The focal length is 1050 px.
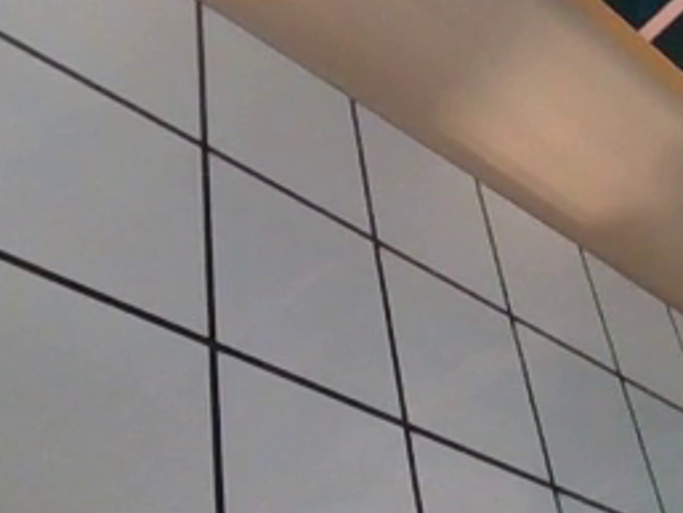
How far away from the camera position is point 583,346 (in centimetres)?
59.5

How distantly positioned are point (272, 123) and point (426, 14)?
124 mm

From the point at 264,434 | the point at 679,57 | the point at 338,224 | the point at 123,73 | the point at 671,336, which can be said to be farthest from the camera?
the point at 671,336

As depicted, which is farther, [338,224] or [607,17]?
[607,17]

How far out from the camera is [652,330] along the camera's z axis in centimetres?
68.0

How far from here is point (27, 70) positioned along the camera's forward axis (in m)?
0.383

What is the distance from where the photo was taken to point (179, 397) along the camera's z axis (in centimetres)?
34.6

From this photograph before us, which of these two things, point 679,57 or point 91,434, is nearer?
point 91,434

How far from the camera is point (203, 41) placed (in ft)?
1.577

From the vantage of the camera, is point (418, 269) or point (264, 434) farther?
point (418, 269)

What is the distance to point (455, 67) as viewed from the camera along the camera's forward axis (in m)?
0.588

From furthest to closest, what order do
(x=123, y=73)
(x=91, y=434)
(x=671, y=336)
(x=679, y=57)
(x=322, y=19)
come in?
(x=671, y=336)
(x=679, y=57)
(x=322, y=19)
(x=123, y=73)
(x=91, y=434)

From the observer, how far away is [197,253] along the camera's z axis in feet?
1.296

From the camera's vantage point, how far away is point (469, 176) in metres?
0.609

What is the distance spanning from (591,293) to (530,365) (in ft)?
0.406

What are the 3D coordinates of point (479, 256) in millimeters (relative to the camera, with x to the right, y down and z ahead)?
(72, 1, 562)

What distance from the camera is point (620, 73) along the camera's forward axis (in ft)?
1.999

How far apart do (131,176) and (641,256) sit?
1.469 feet

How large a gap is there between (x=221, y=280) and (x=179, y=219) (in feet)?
0.093

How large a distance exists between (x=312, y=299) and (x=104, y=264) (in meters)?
0.104

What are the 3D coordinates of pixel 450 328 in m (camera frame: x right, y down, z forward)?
(0.051, 0.034, 0.498)

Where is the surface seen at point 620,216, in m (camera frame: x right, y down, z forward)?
(0.183, -0.025, 0.704)

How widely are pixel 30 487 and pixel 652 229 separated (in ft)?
1.740
